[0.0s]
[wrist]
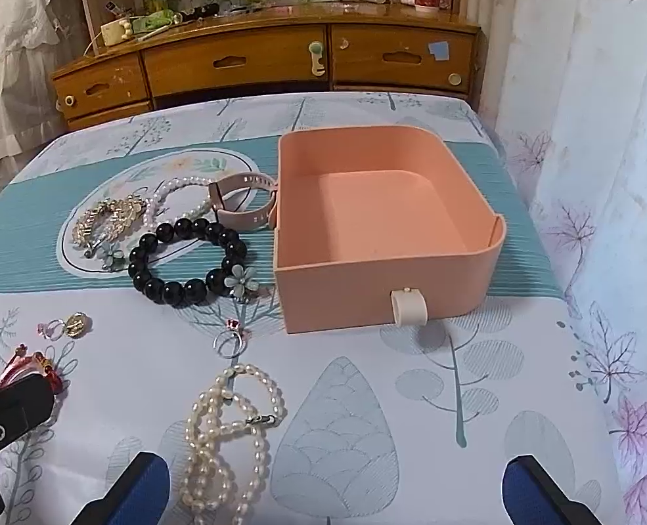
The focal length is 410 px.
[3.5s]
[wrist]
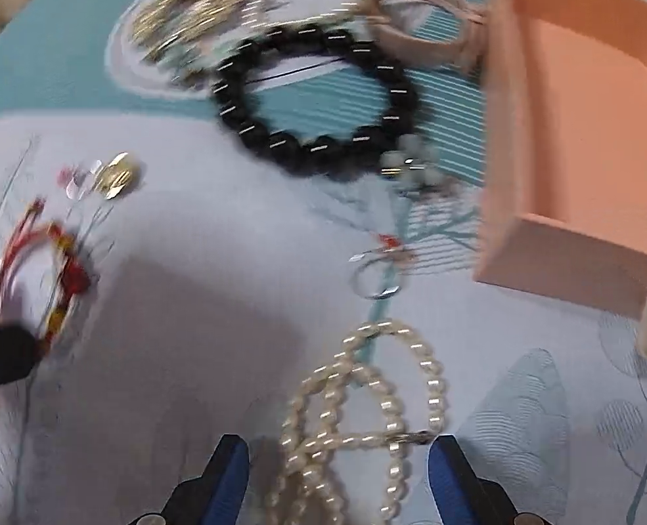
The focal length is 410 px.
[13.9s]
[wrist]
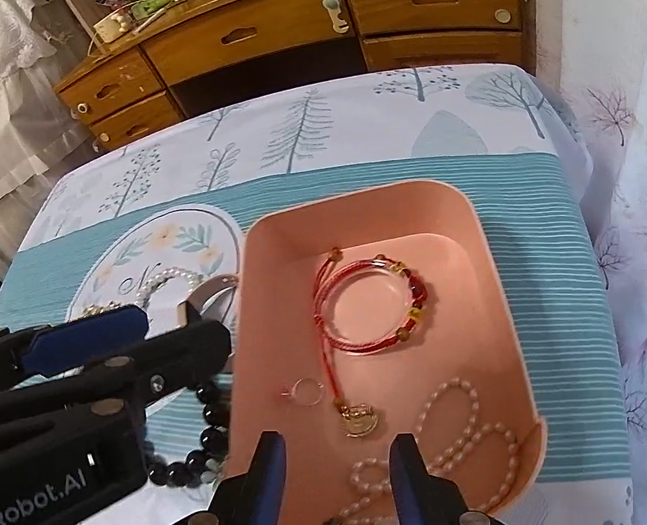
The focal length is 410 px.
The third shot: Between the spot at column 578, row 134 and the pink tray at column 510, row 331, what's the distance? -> 0.416 metres.
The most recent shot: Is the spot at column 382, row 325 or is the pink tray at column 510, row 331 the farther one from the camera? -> The spot at column 382, row 325.
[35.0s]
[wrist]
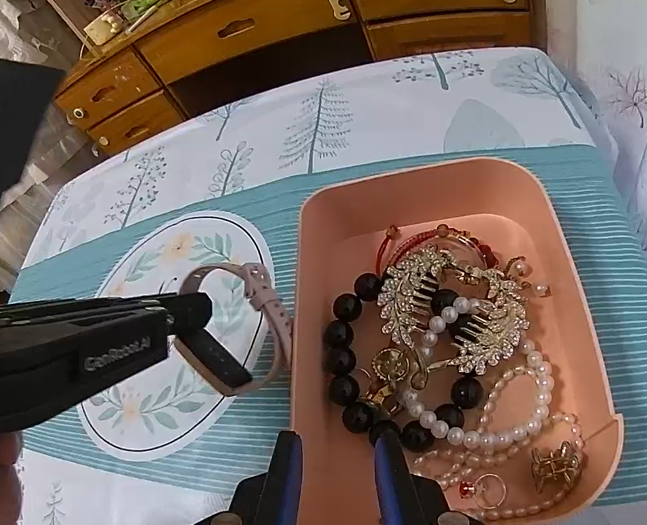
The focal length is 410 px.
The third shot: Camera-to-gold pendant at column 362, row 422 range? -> 0.188 metres.
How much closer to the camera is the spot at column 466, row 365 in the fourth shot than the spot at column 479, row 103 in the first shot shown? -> 0.706 metres.
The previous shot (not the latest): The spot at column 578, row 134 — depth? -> 0.424 metres.
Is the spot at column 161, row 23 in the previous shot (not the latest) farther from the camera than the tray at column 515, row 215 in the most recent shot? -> Yep.
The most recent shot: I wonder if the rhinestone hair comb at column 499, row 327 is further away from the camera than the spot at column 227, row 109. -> Nope.
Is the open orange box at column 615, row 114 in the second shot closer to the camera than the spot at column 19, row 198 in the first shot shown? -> Yep.
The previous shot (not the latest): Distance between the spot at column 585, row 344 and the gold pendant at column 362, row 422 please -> 0.128 metres.
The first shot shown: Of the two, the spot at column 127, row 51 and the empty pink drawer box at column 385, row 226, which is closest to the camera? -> The empty pink drawer box at column 385, row 226.
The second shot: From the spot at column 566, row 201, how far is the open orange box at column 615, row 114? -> 0.072 metres.
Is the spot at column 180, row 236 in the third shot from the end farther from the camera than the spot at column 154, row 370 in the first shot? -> Nope.
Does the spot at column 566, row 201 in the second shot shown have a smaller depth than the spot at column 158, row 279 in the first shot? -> Yep.
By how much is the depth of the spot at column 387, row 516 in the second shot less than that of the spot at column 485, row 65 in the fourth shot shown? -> 0.222 metres.
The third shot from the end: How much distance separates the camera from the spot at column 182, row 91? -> 0.178 metres.
